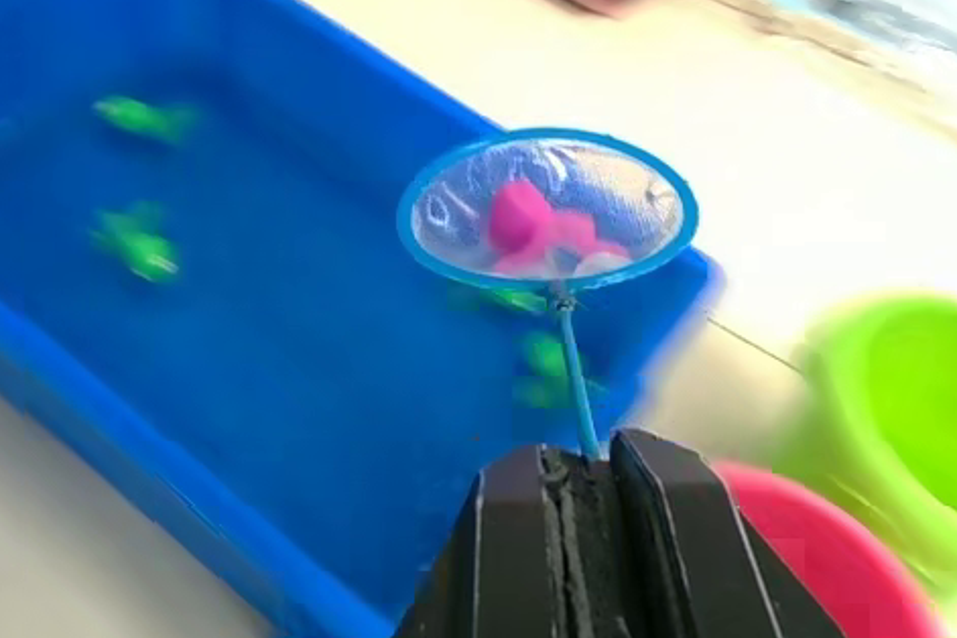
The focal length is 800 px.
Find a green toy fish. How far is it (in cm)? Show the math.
Location: (163, 124)
Opposite edges: (97, 110), (187, 127)
Apparent size = √((187 − 97)² + (127 − 110)²) = 92 px
True size ≈ 3.8 cm
Distance from the camera = focal length × true size ÷ apparent size = 800 × 3.8 ÷ 92 = 33.0 cm
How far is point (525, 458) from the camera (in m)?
0.081
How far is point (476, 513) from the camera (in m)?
0.070
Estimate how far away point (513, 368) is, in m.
0.327
